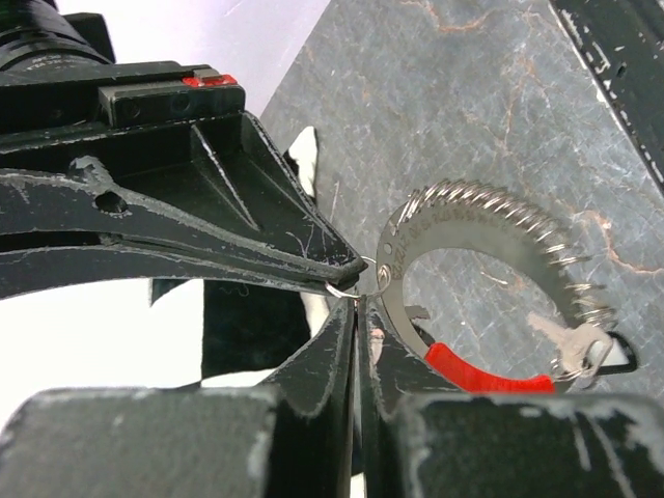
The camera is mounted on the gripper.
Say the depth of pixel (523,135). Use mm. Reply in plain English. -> Measured from the camera, pixel (523,135) is 416 millimetres away.
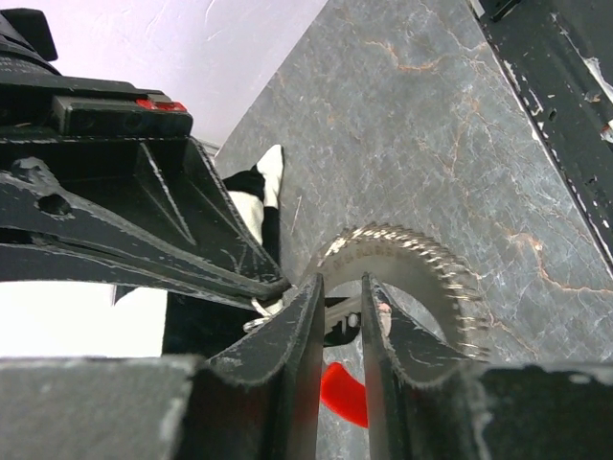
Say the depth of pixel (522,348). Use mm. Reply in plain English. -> Measured from the camera, pixel (522,348) is 347 millimetres away.
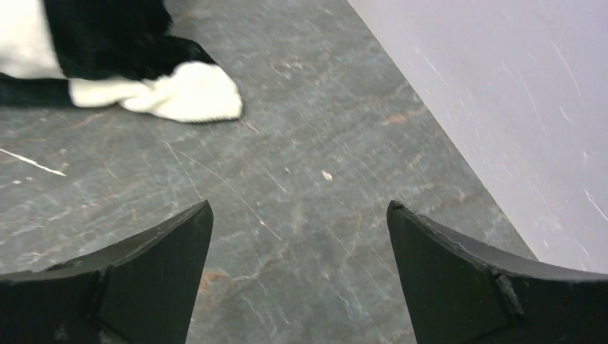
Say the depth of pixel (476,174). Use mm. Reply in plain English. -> Measured from the camera, pixel (476,174) is 302 millimetres away.
